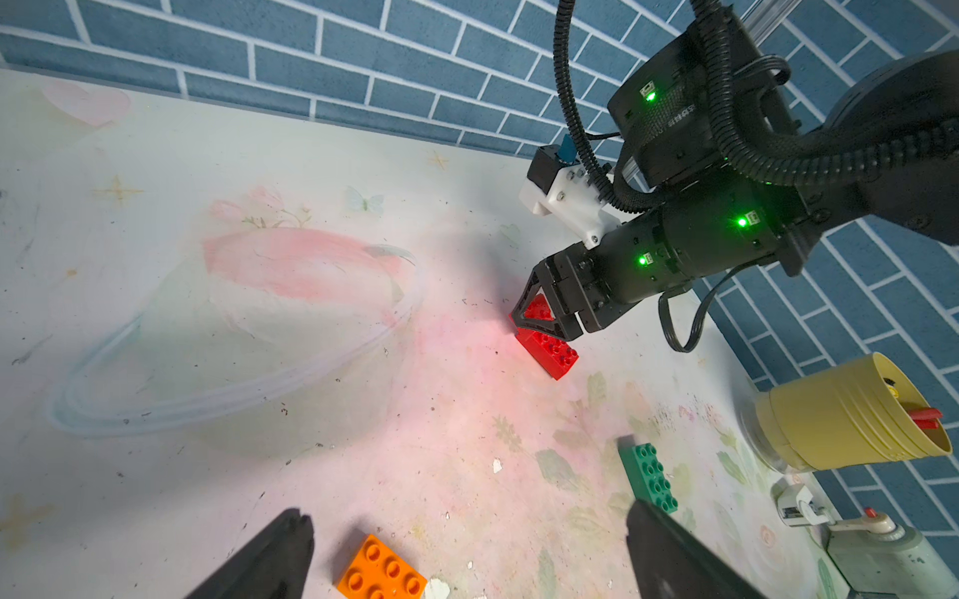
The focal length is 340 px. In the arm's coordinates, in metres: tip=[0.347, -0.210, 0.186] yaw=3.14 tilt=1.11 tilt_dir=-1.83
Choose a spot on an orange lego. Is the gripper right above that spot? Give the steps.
Orange lego: at (381, 577)
Spot straight below the gripper: (352, 537)
Gap right in the picture ≈ 0.018 m
Gap up in the picture ≈ -0.020 m
Picture right, in the arm's axes = (cos(yaw), sin(yaw)) = (cos(3.14), sin(3.14)) = (-1.000, 0.002)
Picture up, in the arm's axes = (-sin(yaw), cos(yaw)) = (-0.002, -1.000)
Move = gap right · picture right + gap up · picture up = 0.018 · (-1.000, 0.002) + (-0.020) · (-0.002, -1.000) = (-0.018, 0.020) m
New position = tip + move = (0.347, -0.210) + (-0.018, 0.020) = (0.329, -0.190) m
Distance to move = √((-0.018)² + 0.020²) = 0.027 m
Lined up (within 0.02 m)? 0.027 ≥ 0.02, so no
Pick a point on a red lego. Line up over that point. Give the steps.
Red lego: at (554, 354)
Spot straight below the gripper: (352, 537)
Gap right in the picture ≈ 0.169 m
Gap up in the picture ≈ 0.150 m
Picture right, in the arm's axes = (cos(yaw), sin(yaw)) = (cos(3.14), sin(3.14)) = (-1.000, 0.002)
Picture up, in the arm's axes = (-sin(yaw), cos(yaw)) = (-0.002, -1.000)
Move = gap right · picture right + gap up · picture up = 0.169 · (-1.000, 0.002) + 0.150 · (-0.002, -1.000) = (-0.169, -0.150) m
New position = tip + move = (0.347, -0.210) + (-0.169, -0.150) = (0.178, -0.360) m
Distance to move = √((-0.169)² + (-0.150)²) = 0.226 m
Lined up before the move (within 0.02 m)? 0.226 ≥ 0.02, so no
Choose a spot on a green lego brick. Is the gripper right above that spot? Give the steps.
Green lego brick: at (651, 485)
Spot straight below the gripper: (352, 537)
Gap right in the picture ≈ 0.277 m
Gap up in the picture ≈ 0.043 m
Picture right, in the arm's axes = (cos(yaw), sin(yaw)) = (cos(3.14), sin(3.14)) = (-1.000, 0.002)
Picture up, in the arm's axes = (-sin(yaw), cos(yaw)) = (-0.002, -1.000)
Move = gap right · picture right + gap up · picture up = 0.277 · (-1.000, 0.002) + 0.043 · (-0.002, -1.000) = (-0.277, -0.042) m
New position = tip + move = (0.347, -0.210) + (-0.277, -0.042) = (0.070, -0.252) m
Distance to move = √((-0.277)² + (-0.042)²) = 0.280 m
Lined up (within 0.02 m)? 0.280 ≥ 0.02, so no
